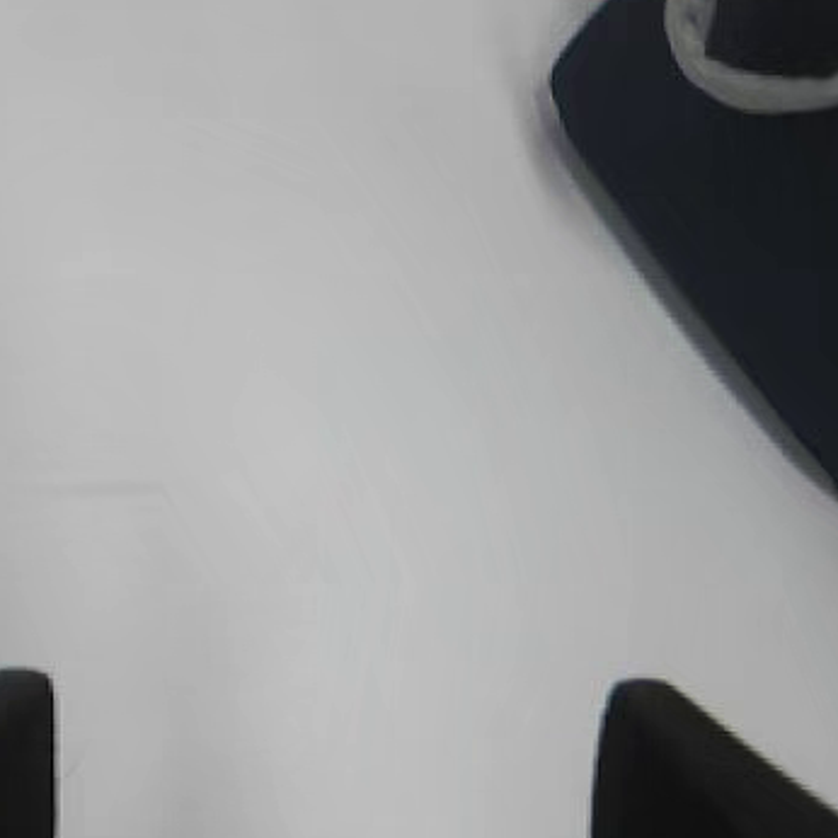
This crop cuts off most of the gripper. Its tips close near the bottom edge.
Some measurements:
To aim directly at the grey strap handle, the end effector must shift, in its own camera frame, up.
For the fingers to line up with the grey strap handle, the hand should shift 5.4 inches right.
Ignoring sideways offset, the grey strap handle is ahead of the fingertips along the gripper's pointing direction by 13.3 inches.
